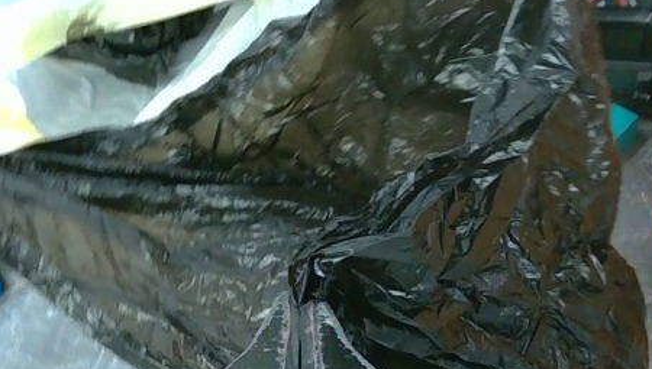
what's the real distance the point at <70, 12> to the point at <125, 106>
(in centimeters) Roughly is fine. Spell it out. eleven centimetres
does the point at <70, 12> sit closer to the lens than the point at <262, 337> does
(Y/N) N
i need the depth for the point at <125, 106>
(in centimeters) Roughly is fine. Spell it out. fifty-eight centimetres
When you look at this picture and think about how far things are from the camera, which would you say is nearer, the point at <225, 19> or the point at <612, 0>? the point at <612, 0>
